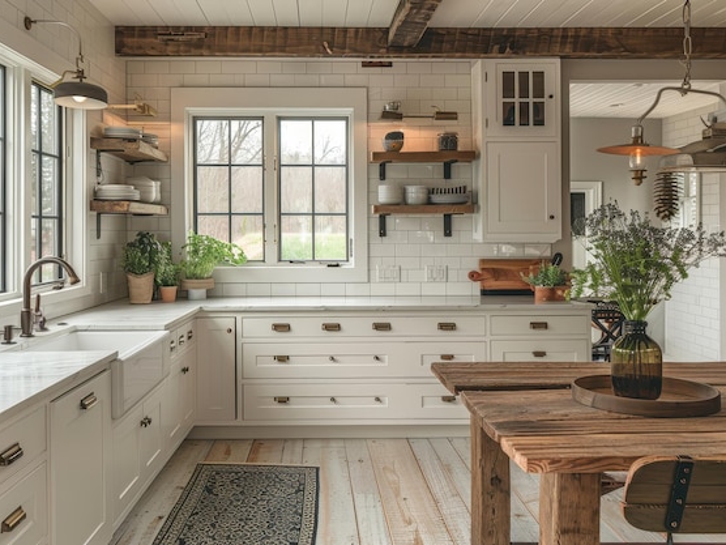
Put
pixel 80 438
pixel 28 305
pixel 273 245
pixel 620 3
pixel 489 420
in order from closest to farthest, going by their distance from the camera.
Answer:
1. pixel 489 420
2. pixel 80 438
3. pixel 28 305
4. pixel 620 3
5. pixel 273 245

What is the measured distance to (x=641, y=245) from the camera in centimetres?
223

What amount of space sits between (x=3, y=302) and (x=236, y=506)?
1.52 m

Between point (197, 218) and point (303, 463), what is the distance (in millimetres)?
2136

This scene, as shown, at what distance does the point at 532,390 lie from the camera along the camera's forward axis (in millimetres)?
2531

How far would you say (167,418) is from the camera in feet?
12.9

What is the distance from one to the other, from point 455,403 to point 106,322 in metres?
2.30

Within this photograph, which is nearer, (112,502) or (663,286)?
(663,286)

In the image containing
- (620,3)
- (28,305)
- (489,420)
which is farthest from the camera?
(620,3)

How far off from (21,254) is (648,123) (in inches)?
288

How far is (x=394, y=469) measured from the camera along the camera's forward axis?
13.7ft

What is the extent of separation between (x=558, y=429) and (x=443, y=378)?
774 mm

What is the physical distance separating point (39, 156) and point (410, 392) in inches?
106

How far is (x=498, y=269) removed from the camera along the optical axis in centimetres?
537

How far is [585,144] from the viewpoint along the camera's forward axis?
857 centimetres

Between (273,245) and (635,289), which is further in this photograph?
(273,245)

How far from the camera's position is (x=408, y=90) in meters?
5.35

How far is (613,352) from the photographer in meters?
2.30

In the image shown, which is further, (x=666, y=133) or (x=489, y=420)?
(x=666, y=133)

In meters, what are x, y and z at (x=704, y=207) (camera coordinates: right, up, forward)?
(3.36, 0.64, 7.06)

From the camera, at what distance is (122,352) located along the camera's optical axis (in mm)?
3598

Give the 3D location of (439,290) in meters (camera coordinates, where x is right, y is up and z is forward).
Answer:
(0.58, -0.14, 5.39)

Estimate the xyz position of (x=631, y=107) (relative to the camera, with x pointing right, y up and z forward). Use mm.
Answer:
(2900, 1779, 7754)
